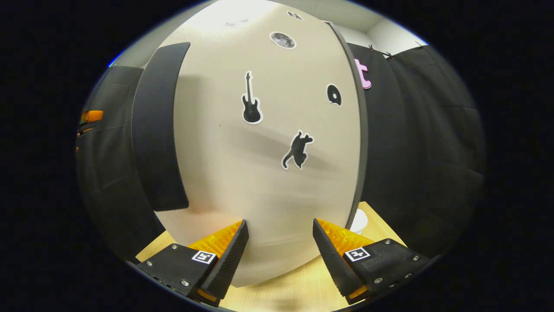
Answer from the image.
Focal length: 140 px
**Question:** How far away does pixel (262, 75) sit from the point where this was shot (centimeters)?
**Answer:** 11.4 cm.

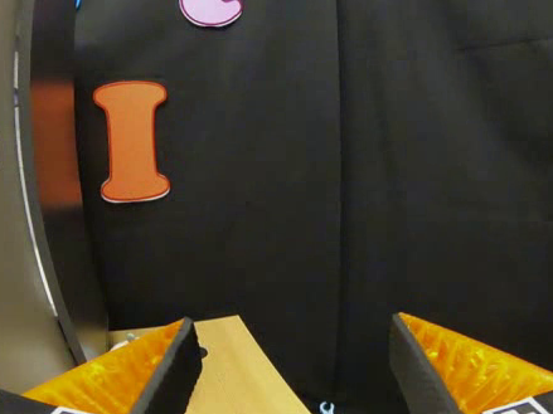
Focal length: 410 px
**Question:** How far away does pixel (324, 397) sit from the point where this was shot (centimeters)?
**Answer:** 128.1 cm.

